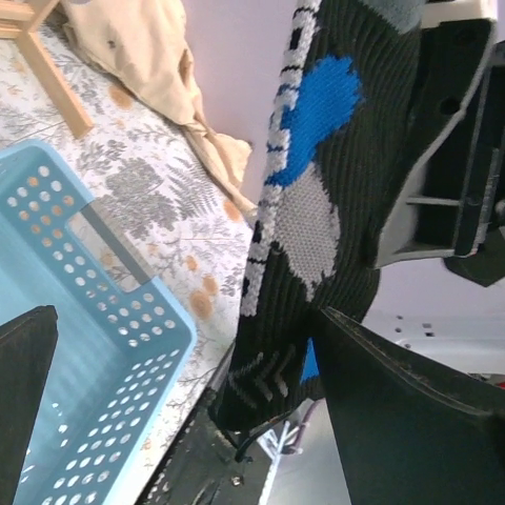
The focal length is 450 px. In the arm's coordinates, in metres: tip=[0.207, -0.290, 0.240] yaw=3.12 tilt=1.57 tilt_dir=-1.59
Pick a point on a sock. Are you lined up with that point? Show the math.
Sock: pixel (332, 189)
Spot straight below the gripper: (185, 314)
Gap right in the picture ≈ 0.007 m
Gap up in the picture ≈ 0.024 m
Picture right, in the arm's axes = (cos(yaw), sin(yaw)) = (cos(3.12), sin(3.12)) = (-1.000, 0.022)
Picture up, in the arm's axes = (-sin(yaw), cos(yaw)) = (-0.022, -1.000)
Move = gap right × picture right + gap up × picture up = 0.007 × (-1.000, 0.022) + 0.024 × (-0.022, -1.000) = (-0.008, -0.024) m
Target = tip + move = (0.207, -0.290) + (-0.008, -0.024) = (0.199, -0.314) m
Length of the move = √((-0.008)² + (-0.024)²) = 0.025 m
Lined up (within 0.02 m)? 0.025 ≥ 0.02, so no
